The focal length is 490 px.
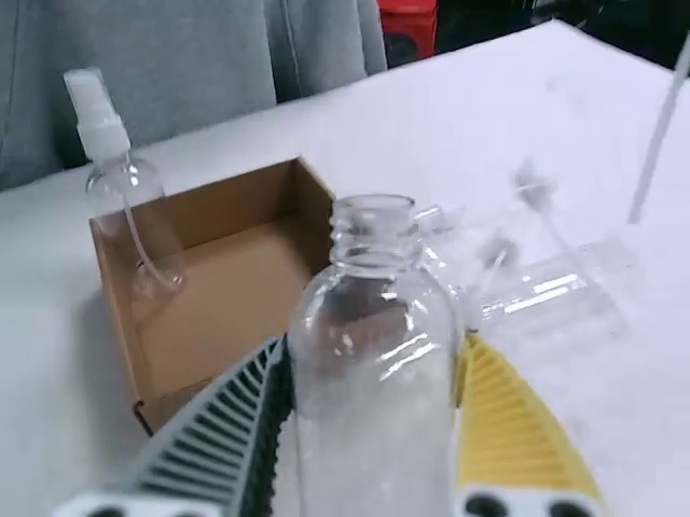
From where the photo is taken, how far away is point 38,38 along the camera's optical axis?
406 millimetres

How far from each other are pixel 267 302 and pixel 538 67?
49.9cm

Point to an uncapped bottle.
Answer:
[371,280]

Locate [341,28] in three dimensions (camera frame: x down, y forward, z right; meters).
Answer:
(-0.254, 0.535, -0.007)

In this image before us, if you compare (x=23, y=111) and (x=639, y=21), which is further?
(x=639, y=21)

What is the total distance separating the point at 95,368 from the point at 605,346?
335 mm

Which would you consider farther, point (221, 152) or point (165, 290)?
point (221, 152)

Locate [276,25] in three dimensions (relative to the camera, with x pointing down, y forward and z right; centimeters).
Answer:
(-24.4, 50.8, -7.4)

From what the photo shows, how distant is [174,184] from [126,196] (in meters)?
0.188

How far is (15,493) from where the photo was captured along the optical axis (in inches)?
10.66

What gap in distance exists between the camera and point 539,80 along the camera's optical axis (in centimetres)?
61.5

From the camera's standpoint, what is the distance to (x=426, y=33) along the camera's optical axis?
1.727 meters

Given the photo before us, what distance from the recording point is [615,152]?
0.485 m

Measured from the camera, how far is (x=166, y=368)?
329 millimetres

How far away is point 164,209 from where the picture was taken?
34.5cm

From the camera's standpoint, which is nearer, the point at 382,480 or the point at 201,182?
the point at 382,480

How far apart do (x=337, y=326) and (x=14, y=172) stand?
0.506 meters

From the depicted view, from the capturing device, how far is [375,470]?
0.111m
